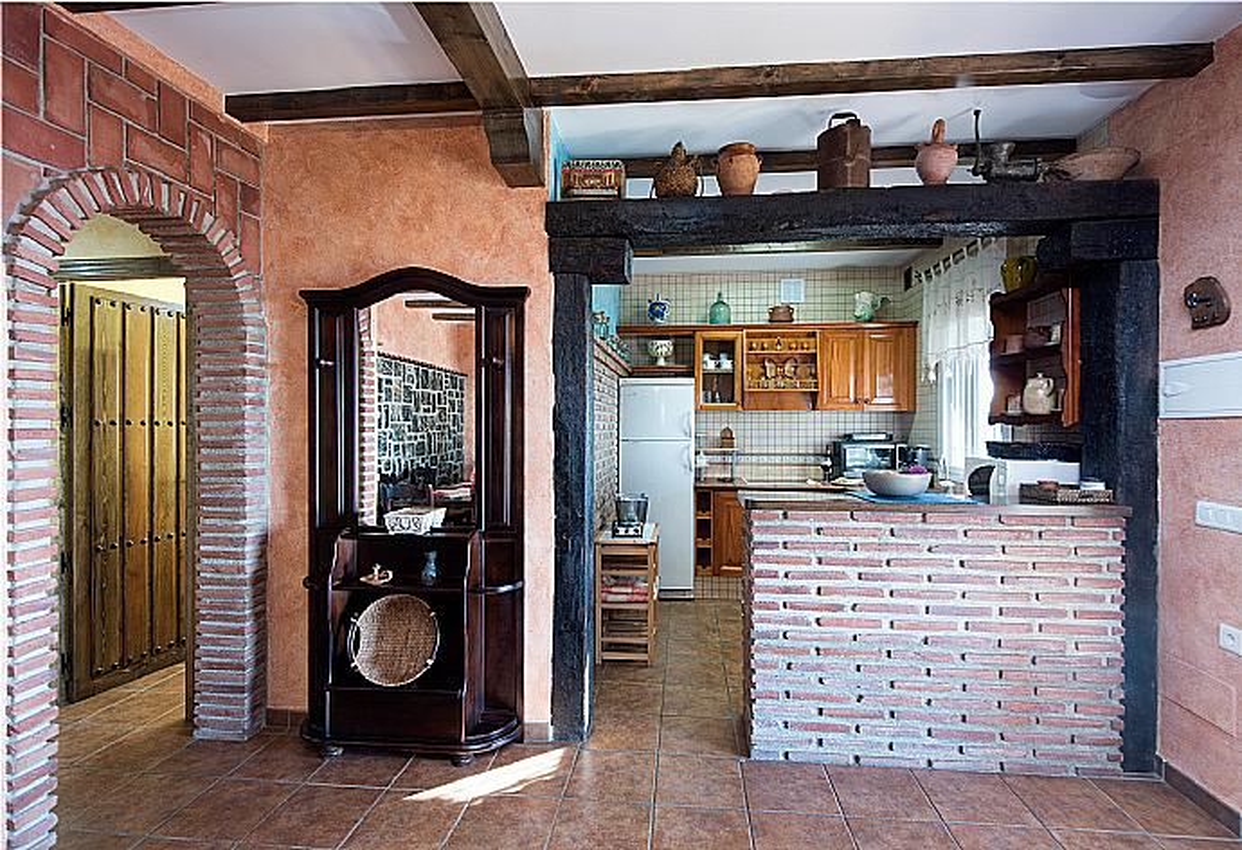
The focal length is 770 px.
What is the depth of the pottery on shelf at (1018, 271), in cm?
401.2
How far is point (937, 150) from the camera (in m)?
3.299
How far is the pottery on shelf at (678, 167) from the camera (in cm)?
347.1
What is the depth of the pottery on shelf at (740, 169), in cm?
341.0
